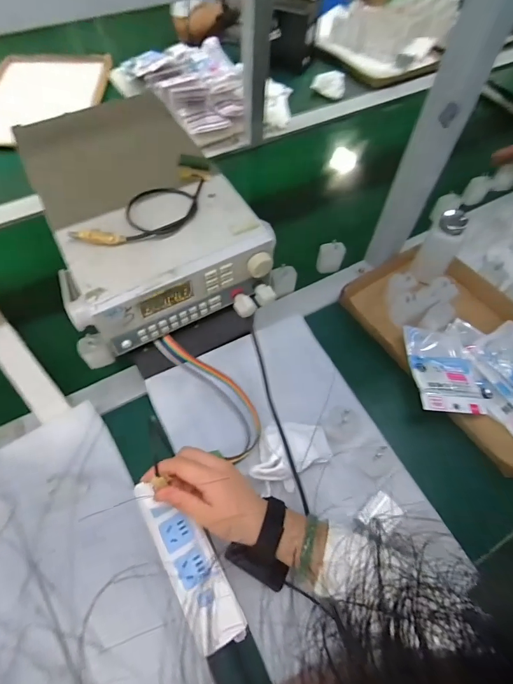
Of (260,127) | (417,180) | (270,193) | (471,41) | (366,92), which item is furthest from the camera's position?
(270,193)

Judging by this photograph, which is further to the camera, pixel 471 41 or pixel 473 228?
pixel 473 228

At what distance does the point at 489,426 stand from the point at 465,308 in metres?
0.221

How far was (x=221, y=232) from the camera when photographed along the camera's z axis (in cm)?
43.1

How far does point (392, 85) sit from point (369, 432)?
2.856 ft

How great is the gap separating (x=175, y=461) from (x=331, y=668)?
27.2 centimetres

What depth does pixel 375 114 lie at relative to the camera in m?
0.945

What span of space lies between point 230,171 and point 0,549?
98.8 centimetres

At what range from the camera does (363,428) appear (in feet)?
1.683

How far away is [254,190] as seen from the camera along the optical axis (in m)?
1.085

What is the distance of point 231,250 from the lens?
1.373 feet

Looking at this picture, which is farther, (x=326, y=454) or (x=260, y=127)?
(x=260, y=127)

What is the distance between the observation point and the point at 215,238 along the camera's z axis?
0.426 meters

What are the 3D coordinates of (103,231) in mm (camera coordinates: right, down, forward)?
(-167, -120, 410)

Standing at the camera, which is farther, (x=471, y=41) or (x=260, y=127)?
(x=260, y=127)

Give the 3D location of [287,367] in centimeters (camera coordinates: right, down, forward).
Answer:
(4.6, 3.8, 56.4)

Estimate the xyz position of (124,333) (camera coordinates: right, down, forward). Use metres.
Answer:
(-0.148, -0.010, 0.422)

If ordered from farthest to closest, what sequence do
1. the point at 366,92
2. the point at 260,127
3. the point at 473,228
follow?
the point at 366,92, the point at 260,127, the point at 473,228

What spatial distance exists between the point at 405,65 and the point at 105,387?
1.026 meters

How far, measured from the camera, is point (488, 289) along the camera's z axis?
0.609 meters

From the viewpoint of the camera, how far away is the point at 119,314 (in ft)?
1.300

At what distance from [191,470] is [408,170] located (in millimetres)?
487

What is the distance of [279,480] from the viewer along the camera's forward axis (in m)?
0.474
